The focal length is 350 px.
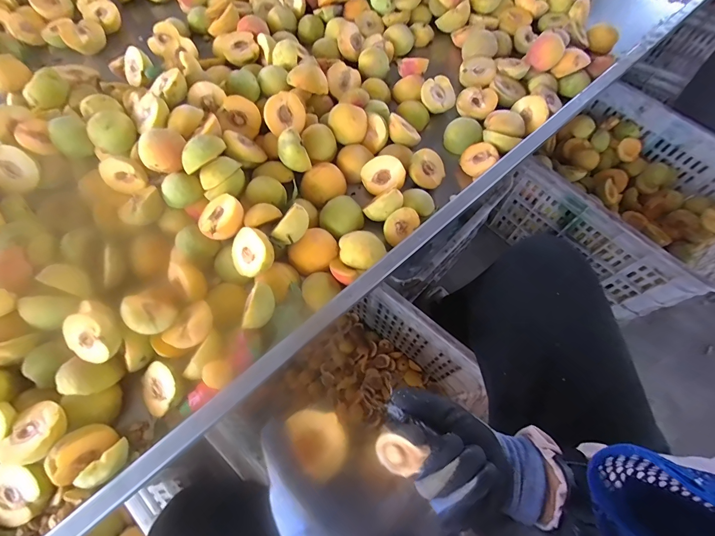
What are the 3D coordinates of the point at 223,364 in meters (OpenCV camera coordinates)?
(-0.153, 0.110, 0.404)

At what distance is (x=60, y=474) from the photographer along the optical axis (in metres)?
0.356

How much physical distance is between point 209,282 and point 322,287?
0.514 ft

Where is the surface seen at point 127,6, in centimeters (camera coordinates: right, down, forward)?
(-53.4, -60.6, 81.8)

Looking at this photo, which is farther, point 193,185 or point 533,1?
point 533,1

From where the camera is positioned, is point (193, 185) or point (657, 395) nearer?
point (193, 185)

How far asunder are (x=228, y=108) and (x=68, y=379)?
1.352 ft

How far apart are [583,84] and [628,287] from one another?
0.447m

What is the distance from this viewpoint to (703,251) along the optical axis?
0.800 meters

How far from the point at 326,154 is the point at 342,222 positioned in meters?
0.130

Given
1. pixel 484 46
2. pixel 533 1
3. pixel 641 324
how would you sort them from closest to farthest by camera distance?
pixel 484 46 < pixel 533 1 < pixel 641 324

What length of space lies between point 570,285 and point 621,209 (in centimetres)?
67.3

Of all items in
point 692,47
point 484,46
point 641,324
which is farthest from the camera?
point 692,47

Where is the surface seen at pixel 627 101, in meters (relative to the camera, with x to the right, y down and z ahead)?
(0.729, -0.450, 0.952)

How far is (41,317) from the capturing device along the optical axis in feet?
1.403

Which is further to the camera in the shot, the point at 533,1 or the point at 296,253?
the point at 533,1

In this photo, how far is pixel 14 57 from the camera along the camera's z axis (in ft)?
2.175

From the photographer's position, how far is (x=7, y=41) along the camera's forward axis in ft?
2.222

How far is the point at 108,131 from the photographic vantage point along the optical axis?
0.495 m

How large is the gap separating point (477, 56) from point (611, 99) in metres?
0.550

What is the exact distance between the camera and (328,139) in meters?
0.551

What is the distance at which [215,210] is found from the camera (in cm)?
46.0

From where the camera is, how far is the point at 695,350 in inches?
35.35
